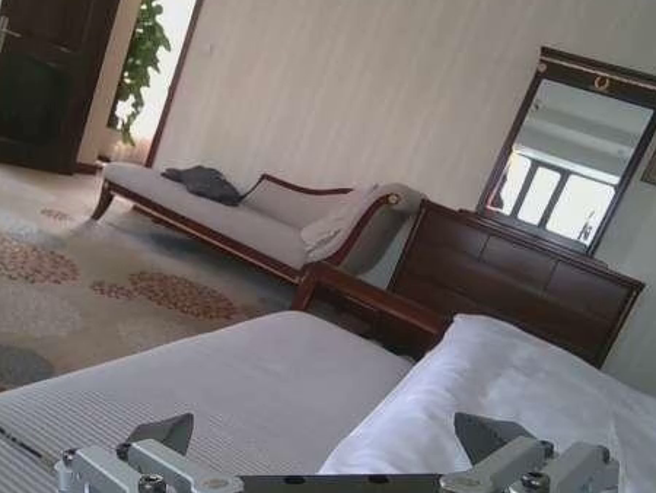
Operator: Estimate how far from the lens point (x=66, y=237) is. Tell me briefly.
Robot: That's 3.01m.
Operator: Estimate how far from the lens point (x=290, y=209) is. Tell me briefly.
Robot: That's 3.80m.
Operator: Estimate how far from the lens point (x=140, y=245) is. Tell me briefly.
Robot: That's 3.38m.
